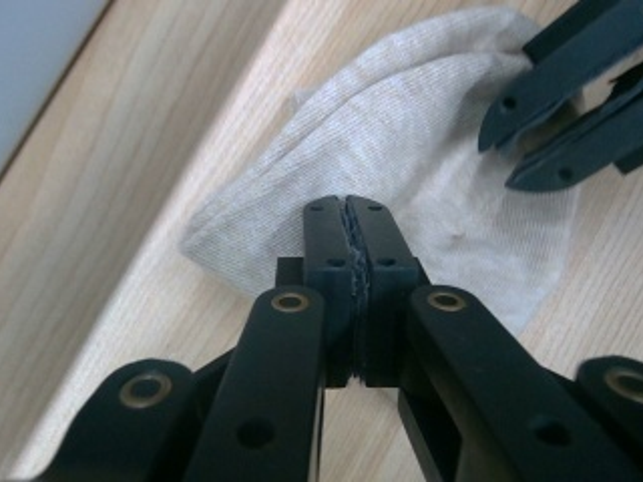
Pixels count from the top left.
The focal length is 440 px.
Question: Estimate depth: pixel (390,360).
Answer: about 8.1 centimetres

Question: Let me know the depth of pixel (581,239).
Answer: about 13.9 centimetres

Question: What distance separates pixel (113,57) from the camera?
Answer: about 12.8 centimetres

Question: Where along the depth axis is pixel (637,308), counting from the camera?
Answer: about 13.9 centimetres

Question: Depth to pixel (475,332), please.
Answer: about 6.4 centimetres

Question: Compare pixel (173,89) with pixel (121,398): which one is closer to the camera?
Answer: pixel (121,398)

